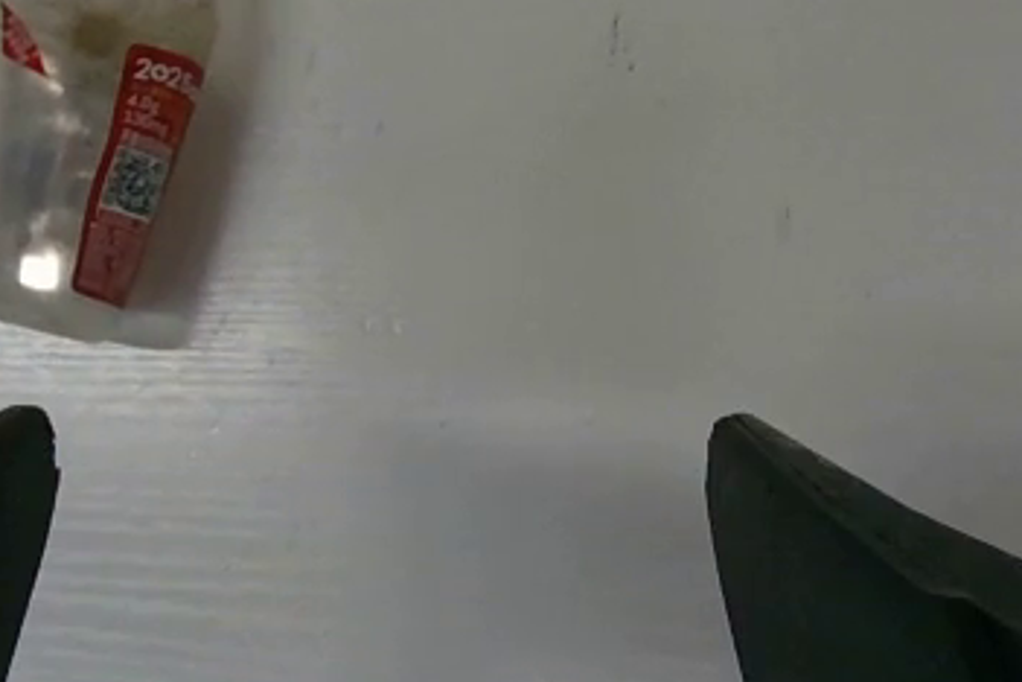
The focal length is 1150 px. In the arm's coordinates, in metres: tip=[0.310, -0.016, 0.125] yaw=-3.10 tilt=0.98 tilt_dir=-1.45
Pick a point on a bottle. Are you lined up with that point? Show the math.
Bottle: pixel (65, 21)
Where the gripper would land if it went straight down: (450, 429)
Gap right in the image ≈ -0.078 m
Gap up in the image ≈ 0.084 m
Image right, in the arm's axes = (cos(yaw), sin(yaw)) = (cos(-3.10), sin(-3.10)) = (-0.999, -0.042)
Image up, in the arm's axes = (-sin(yaw), cos(yaw)) = (0.042, -0.999)
Move = gap right × image right + gap up × image up = -0.078 × (-0.999, -0.042) + 0.084 × (0.042, -0.999) = (0.081, -0.081) m
Target = tip + move = (0.310, -0.016) + (0.081, -0.081) = (0.391, -0.097) m
Distance to move = √(0.081² + (-0.081)²) = 0.115 m
Lined up (within 0.02 m)? 0.115 ≥ 0.02, so no
